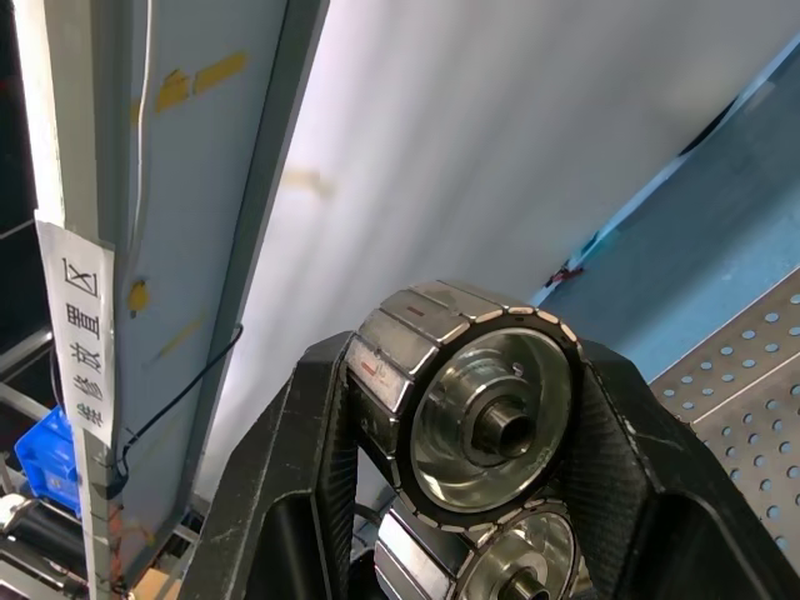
will need to grip the shiny silver cylindrical roller @ (x=465, y=374), how wide is it
[A] 3.7 centimeters [B] 1.2 centimeters [C] 2.1 centimeters
A
the shiny silver cylindrical roller @ (x=465, y=374) vs the white label strip, which is further away
[A] the white label strip [B] the shiny silver cylindrical roller
A
